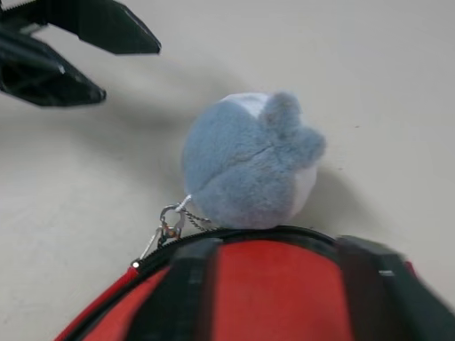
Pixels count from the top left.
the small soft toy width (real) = 2.8 in
